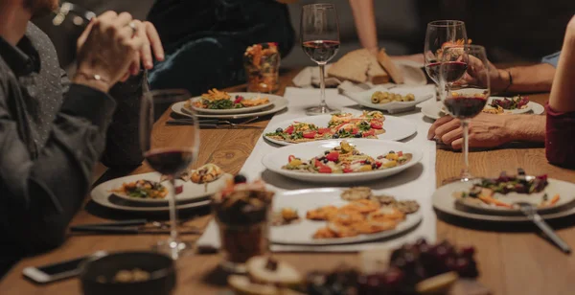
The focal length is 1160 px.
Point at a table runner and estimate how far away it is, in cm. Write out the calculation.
Location: (391, 185)
Opposite edges: (241, 168), (433, 181)
Size in the image = √((433 − 241)² + (181 − 168)²) = 192 px
Physical size ≈ 33.1 cm
Depth = focal length × physical size / size in the image = 1160 × 33.1 / 192 = 200.0 cm
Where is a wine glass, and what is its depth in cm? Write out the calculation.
Location: (169, 152)
Opposite edges: (163, 91), (176, 258)
Size in the image = √((176 − 163)² + (258 − 91)²) = 168 px
Physical size ≈ 24.5 cm
Depth = focal length × physical size / size in the image = 1160 × 24.5 / 168 = 169.2 cm
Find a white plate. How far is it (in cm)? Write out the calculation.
Location: (327, 145)
Opposite edges: (262, 162), (421, 156)
Size in the image = √((421 − 262)² + (162 − 156)²) = 159 px
Physical size ≈ 29.3 cm
Depth = focal length × physical size / size in the image = 1160 × 29.3 / 159 = 213.8 cm
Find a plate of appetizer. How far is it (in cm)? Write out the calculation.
Location: (342, 160)
Opposite edges: (262, 162), (421, 158)
Size in the image = √((421 − 262)² + (162 − 158)²) = 159 px
Physical size ≈ 28.1 cm
Depth = focal length × physical size / size in the image = 1160 × 28.1 / 159 = 205.0 cm
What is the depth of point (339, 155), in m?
2.088
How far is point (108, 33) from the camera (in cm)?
192.7
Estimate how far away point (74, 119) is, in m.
1.816
